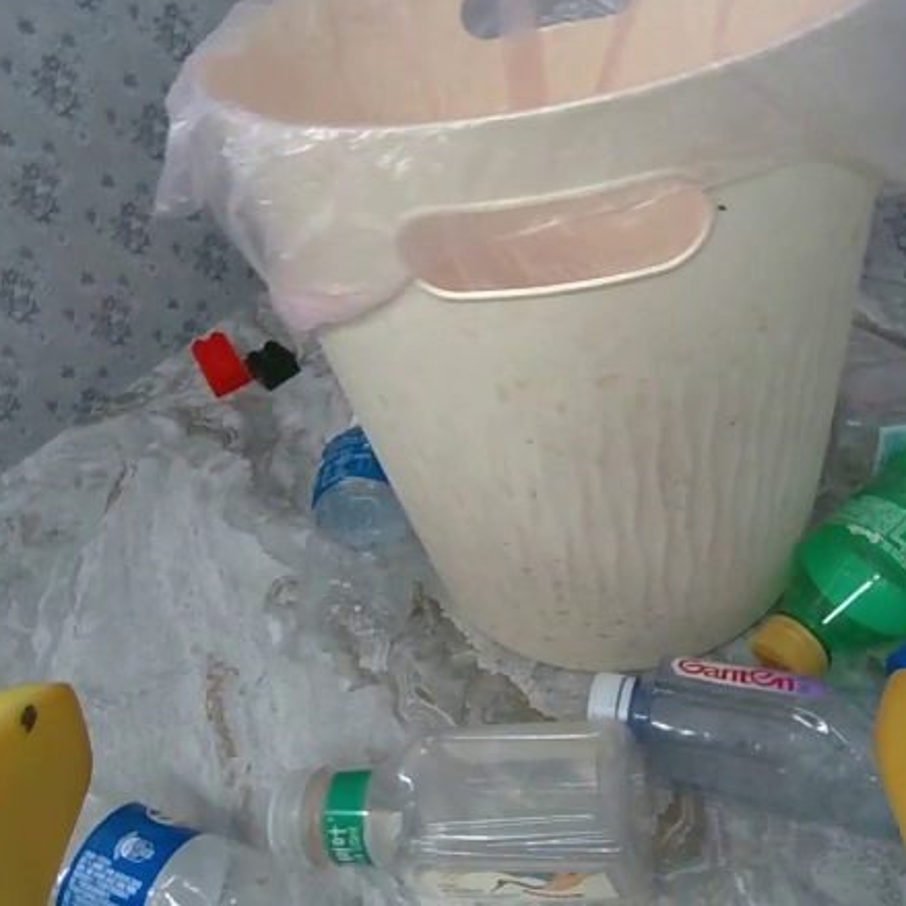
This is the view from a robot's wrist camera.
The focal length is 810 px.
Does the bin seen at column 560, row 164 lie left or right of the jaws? right
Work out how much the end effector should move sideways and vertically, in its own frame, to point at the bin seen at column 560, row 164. right by 0.9 inches and up by 1.6 inches
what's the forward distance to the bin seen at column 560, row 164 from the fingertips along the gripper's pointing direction 5.8 inches
